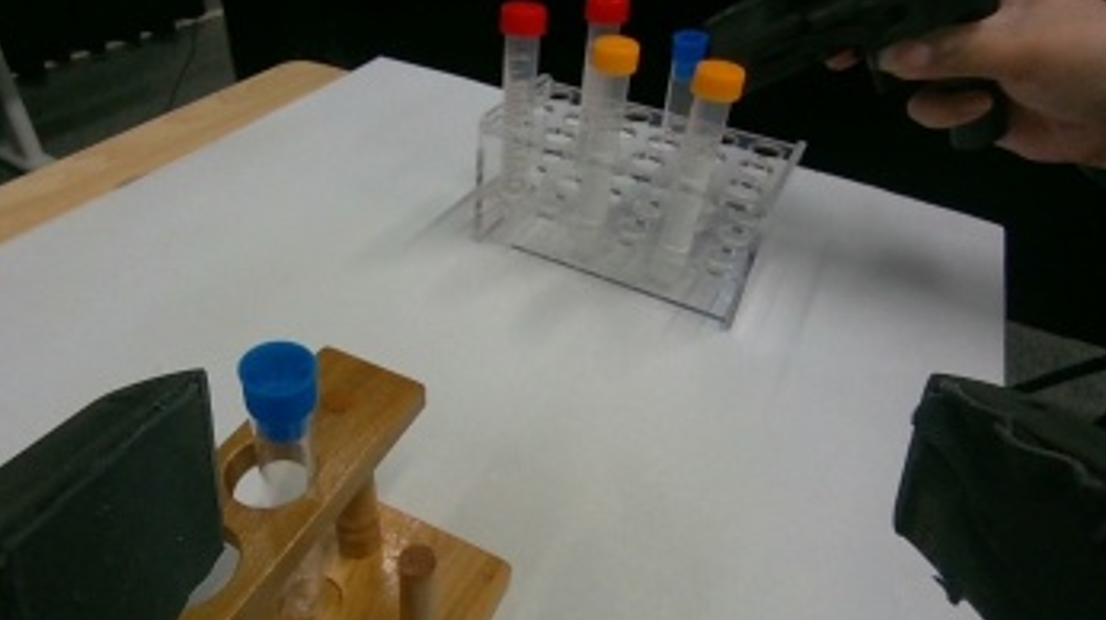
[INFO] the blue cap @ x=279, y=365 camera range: 14.8 cm
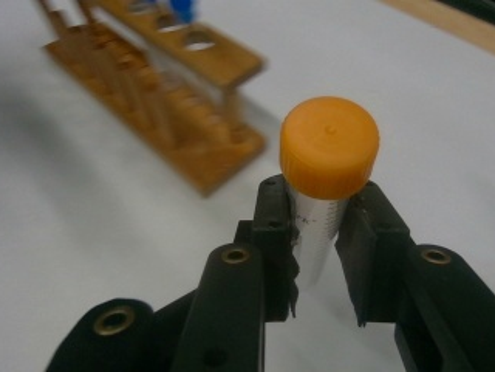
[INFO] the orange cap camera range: 5.6 cm
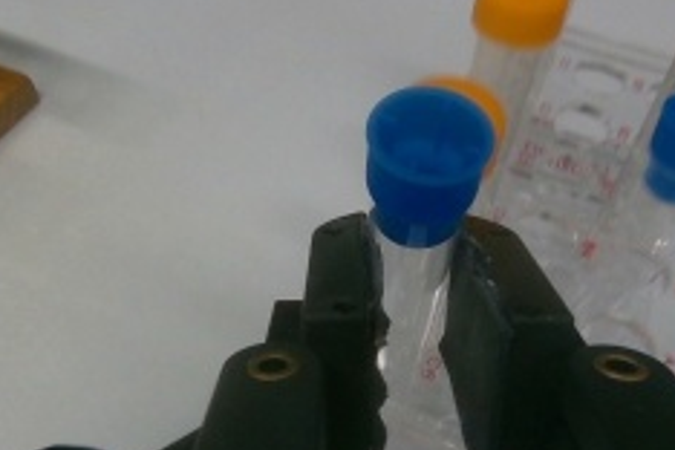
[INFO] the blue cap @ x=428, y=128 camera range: 8.0 cm
